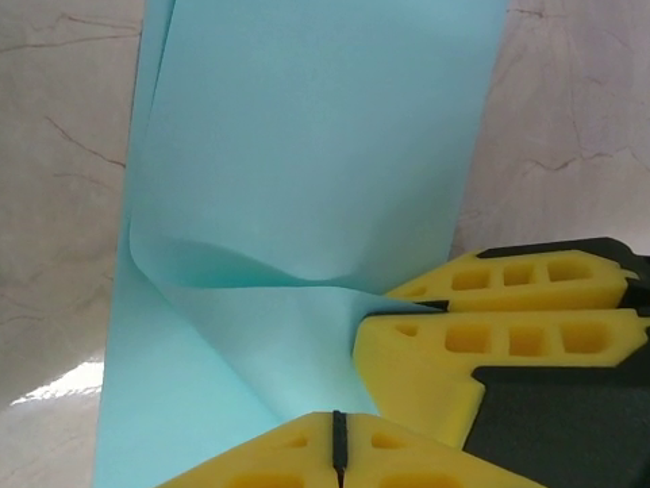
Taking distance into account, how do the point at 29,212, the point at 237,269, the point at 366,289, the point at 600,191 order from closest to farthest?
the point at 29,212 → the point at 237,269 → the point at 366,289 → the point at 600,191

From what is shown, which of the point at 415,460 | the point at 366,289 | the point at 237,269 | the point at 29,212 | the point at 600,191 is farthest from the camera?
the point at 600,191

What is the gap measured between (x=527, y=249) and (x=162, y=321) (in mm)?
94

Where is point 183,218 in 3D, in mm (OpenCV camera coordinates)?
(-29, -5, 111)

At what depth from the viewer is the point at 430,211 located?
5.99 inches

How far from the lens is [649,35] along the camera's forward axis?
0.653ft

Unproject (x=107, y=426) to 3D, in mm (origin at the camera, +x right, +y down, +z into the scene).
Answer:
(-46, 38, 112)

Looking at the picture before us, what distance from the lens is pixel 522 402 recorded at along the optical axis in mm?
98

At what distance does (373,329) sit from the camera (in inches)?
4.98

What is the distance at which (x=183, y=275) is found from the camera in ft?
0.373

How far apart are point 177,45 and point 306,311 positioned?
0.067m

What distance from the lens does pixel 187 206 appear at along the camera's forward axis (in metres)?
0.110

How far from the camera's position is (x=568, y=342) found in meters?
0.111

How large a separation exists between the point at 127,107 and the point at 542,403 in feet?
0.309

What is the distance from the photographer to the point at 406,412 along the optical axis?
0.119 meters

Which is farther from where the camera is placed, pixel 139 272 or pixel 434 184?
pixel 434 184

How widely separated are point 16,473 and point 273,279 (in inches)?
2.54

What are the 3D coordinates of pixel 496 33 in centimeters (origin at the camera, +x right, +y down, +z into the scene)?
(4.9, -6.1, 15.0)

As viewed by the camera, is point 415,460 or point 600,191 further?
point 600,191

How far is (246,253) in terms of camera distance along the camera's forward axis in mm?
121

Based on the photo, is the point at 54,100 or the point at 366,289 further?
the point at 366,289

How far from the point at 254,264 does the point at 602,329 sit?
3.00 inches

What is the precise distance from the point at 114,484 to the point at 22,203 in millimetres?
65
